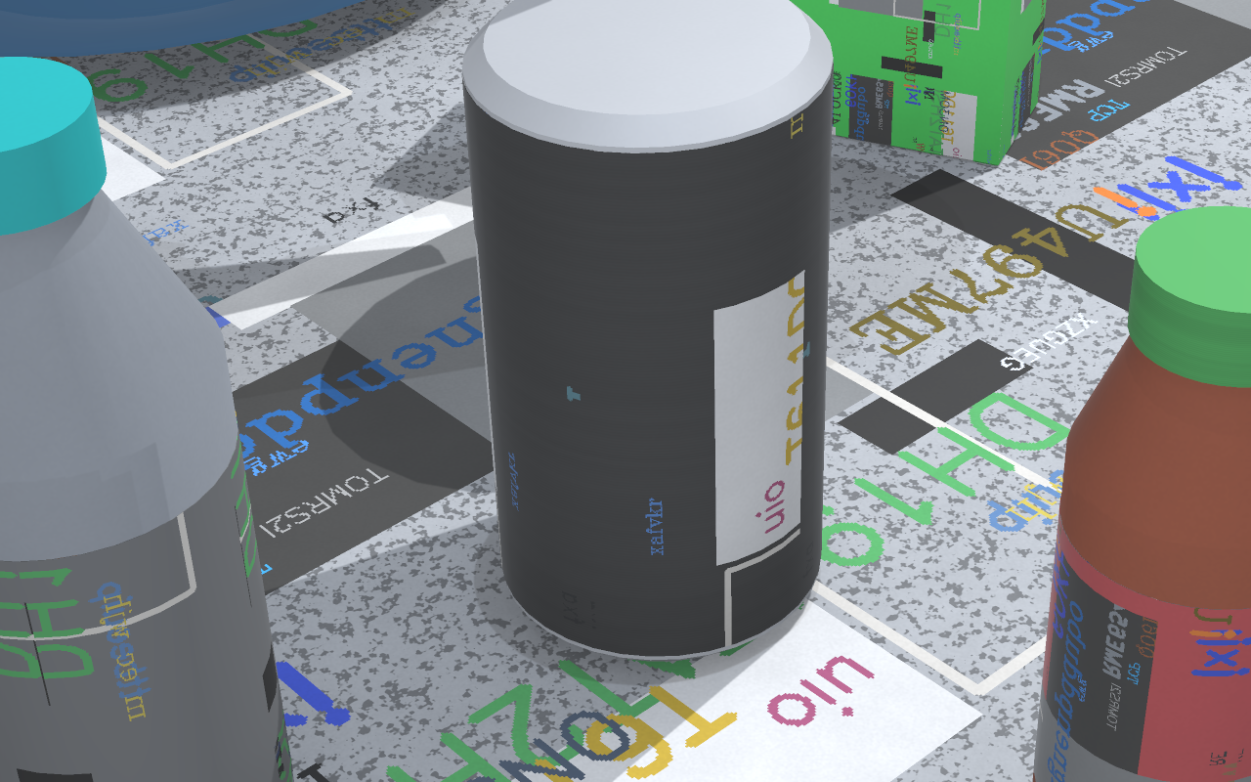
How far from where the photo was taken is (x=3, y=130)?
32.1 cm

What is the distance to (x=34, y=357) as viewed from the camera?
0.329 metres

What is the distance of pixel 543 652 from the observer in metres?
0.455

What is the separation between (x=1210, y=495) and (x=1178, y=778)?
56 millimetres

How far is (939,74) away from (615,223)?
23.1 cm

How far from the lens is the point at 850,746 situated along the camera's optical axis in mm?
431

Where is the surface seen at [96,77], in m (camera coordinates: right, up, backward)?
(-0.154, 0.091, -0.664)

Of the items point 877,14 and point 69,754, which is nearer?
point 69,754

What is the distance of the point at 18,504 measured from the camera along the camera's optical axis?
33.4cm

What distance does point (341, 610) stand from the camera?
467 millimetres

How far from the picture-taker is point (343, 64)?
26.23 inches

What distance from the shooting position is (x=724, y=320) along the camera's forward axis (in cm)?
40.3

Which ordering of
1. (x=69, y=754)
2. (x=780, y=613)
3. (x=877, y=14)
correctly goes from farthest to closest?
(x=877, y=14) > (x=780, y=613) > (x=69, y=754)

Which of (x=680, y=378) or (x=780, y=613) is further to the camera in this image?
(x=780, y=613)

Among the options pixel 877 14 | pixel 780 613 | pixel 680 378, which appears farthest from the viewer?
pixel 877 14

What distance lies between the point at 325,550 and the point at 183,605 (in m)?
0.127

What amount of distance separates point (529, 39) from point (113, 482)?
11.8cm

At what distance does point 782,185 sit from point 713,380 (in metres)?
0.038

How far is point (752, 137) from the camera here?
0.385m

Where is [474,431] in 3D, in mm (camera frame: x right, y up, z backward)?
(-34, -9, -516)

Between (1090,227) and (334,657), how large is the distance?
23.5cm

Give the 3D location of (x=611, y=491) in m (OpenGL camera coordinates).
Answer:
(-0.003, -0.019, -0.423)

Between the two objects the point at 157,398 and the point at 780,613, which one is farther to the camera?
the point at 780,613
